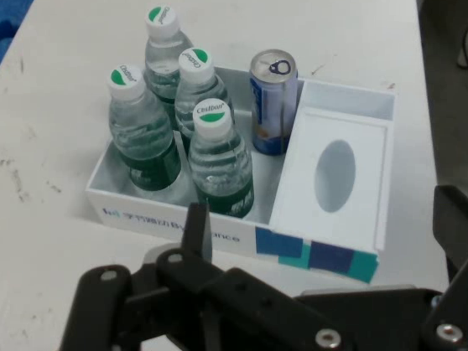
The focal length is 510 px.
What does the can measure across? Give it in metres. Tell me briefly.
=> Just about 0.048 m.
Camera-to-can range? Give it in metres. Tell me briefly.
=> 0.530 m or so.
